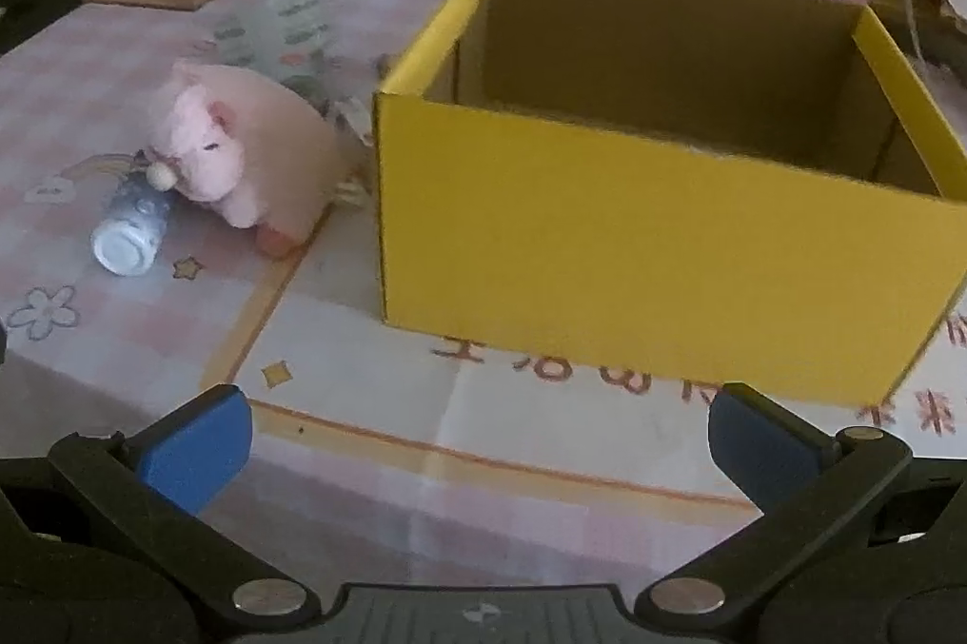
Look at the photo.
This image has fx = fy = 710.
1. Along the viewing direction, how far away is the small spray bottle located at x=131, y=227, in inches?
12.5 in
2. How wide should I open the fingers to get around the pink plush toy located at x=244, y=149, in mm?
69 mm
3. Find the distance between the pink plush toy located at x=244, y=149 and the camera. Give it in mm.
308 mm
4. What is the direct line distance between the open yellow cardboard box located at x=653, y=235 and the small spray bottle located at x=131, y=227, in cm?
23.9 cm
